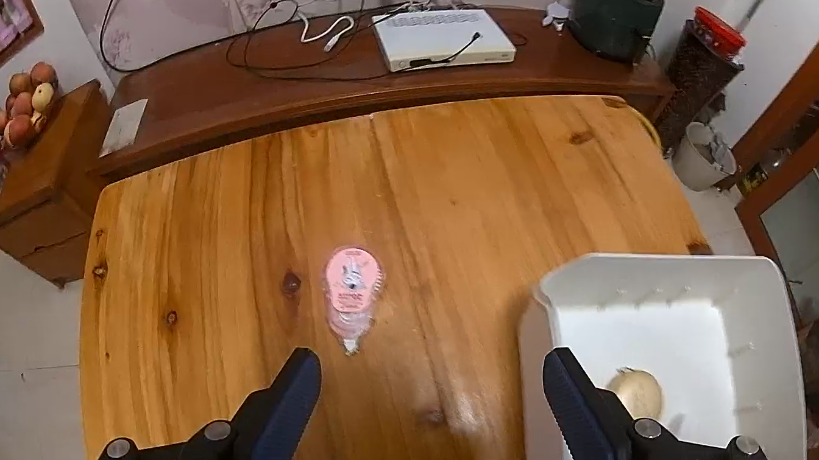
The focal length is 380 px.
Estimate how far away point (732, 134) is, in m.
1.107
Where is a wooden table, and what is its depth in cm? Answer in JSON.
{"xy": [427, 215], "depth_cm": 31.4}
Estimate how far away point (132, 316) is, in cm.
25.3
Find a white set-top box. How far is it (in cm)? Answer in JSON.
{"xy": [442, 41], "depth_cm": 81.5}
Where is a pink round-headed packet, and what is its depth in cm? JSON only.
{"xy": [351, 297], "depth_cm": 26.1}
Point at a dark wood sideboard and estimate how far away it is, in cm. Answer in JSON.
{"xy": [366, 87], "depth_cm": 77.9}
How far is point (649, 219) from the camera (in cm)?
33.4
